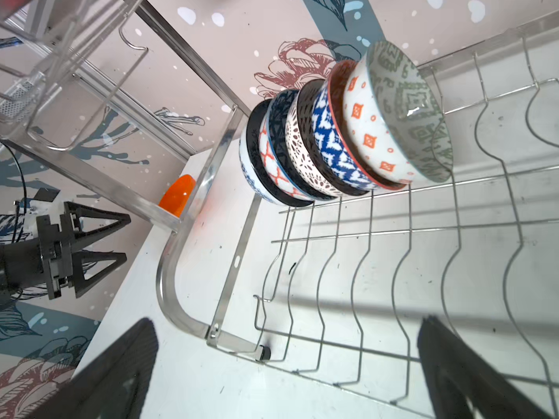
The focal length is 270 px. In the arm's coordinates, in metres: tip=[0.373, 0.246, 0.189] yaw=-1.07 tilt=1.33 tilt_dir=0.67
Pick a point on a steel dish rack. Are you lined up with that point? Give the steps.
Steel dish rack: pixel (524, 250)
Spot straight below the gripper: (423, 403)
Gap right in the image: about 0.108 m
Gap up in the image: about 0.077 m
Image right, in the arm's axes = (cos(yaw), sin(yaw)) = (cos(-1.07), sin(-1.07)) = (0.480, -0.877)
Image up, in the arm's axes = (-sin(yaw), cos(yaw)) = (0.877, 0.480)
Move = gap right * image right + gap up * image up = 0.108 * (0.480, -0.877) + 0.077 * (0.877, 0.480) = (0.119, -0.058) m
New position = tip + move = (0.373, 0.246) + (0.119, -0.058) = (0.492, 0.188) m
Distance to move = sqrt(0.119^2 + (-0.058)^2) = 0.132 m
Lined up (within 0.02 m)? 0.132 >= 0.02, so no
